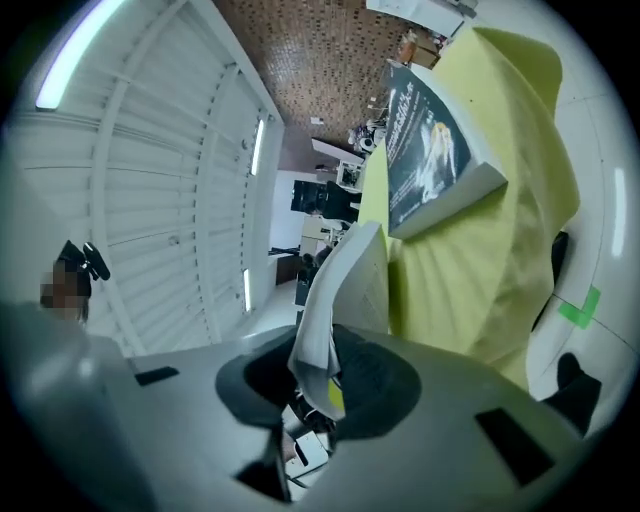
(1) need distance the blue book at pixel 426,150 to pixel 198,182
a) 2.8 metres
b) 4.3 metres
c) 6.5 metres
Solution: a) 2.8 metres
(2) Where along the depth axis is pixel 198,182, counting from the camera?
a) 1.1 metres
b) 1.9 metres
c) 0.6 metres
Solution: b) 1.9 metres
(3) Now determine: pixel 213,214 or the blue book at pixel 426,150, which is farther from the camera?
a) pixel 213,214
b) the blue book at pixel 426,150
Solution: a) pixel 213,214
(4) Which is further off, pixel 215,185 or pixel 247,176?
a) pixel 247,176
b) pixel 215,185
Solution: a) pixel 247,176
